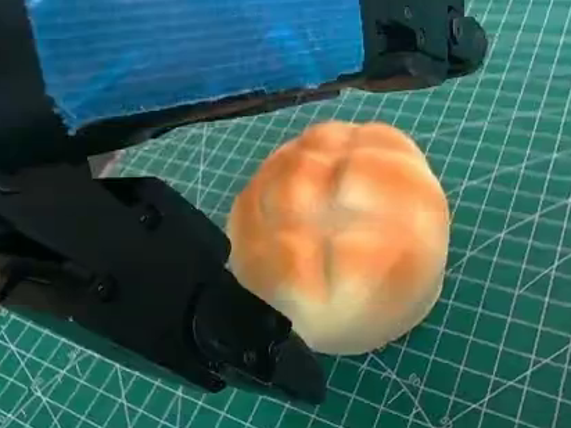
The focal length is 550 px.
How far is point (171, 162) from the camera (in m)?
0.250
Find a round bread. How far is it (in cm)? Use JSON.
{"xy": [340, 234], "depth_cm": 15.1}
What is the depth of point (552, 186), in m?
0.197
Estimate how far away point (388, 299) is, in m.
0.152
